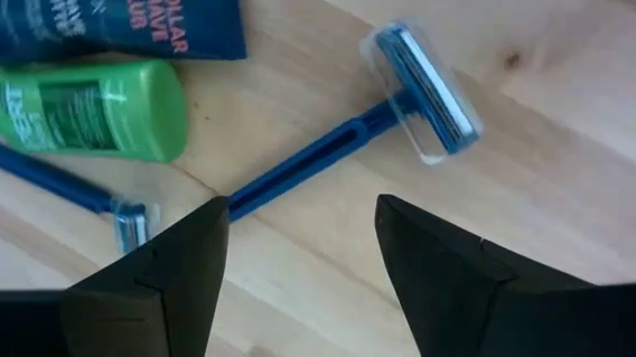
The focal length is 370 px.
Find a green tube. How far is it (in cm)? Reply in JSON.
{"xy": [102, 111], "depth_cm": 12.3}
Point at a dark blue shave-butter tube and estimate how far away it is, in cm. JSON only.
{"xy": [147, 5], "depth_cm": 11.5}
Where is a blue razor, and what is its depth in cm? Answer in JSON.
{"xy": [426, 105], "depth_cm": 10.7}
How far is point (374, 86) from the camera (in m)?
0.119
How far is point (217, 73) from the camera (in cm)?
13.4
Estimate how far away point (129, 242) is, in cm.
16.3
